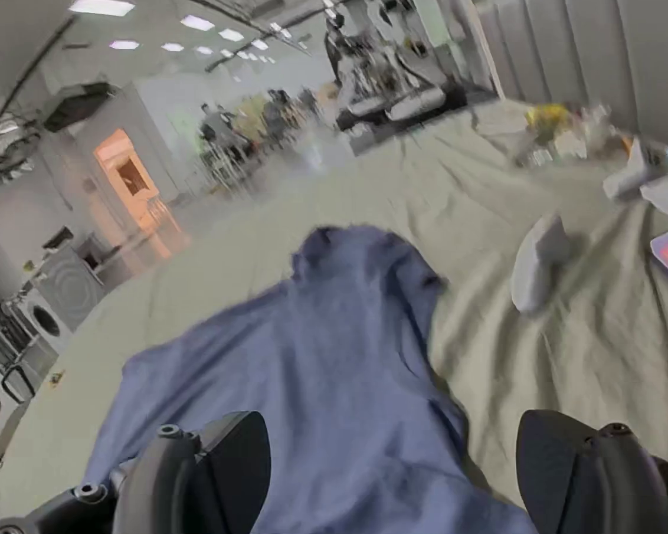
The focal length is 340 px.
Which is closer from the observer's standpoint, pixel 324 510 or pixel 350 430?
pixel 324 510

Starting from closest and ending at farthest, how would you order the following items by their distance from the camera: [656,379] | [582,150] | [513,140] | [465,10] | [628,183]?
[656,379]
[628,183]
[582,150]
[513,140]
[465,10]

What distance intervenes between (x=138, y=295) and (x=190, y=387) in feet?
2.479

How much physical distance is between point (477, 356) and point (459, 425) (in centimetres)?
7.8

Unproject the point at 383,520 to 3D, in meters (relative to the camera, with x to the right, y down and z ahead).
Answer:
(0.031, 0.205, 0.219)

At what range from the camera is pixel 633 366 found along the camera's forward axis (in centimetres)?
19.6

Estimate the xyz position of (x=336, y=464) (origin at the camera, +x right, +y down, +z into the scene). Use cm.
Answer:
(-0.4, 18.5, 28.2)

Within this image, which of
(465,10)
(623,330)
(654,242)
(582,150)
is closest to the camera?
(623,330)

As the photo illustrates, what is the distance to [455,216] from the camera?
1.644 ft

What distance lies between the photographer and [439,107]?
253.0 cm

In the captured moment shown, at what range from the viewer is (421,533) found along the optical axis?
0.195 metres

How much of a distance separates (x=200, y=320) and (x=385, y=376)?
18.20 inches

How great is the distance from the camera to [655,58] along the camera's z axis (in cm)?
30.0

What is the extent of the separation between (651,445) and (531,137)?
61.6 cm

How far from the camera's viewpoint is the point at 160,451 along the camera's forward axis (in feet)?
0.236

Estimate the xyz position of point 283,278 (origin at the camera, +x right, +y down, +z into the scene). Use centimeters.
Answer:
(-9.4, 2.1, 61.9)

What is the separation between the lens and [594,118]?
1.410 ft

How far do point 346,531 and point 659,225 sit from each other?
0.478 meters

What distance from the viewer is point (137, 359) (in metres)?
0.675

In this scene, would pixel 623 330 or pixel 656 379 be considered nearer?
pixel 656 379

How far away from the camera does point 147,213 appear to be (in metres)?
7.051

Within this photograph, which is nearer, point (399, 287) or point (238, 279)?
point (399, 287)

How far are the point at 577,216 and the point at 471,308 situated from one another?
204 millimetres
